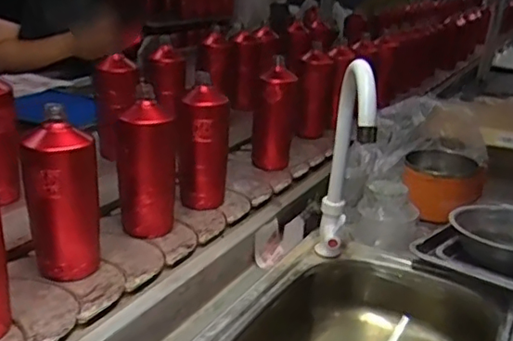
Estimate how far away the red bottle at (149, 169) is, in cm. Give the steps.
Endpoints: (144, 81), (143, 238)
Physical size ≈ 22.6 cm
Size in pixels = √((144 − 143)² + (238 − 81)²) = 157 px
Focal length ≈ 570 px
Distance = focal length × physical size ÷ size in pixels = 570 × 22.6 ÷ 157 = 82.1 cm
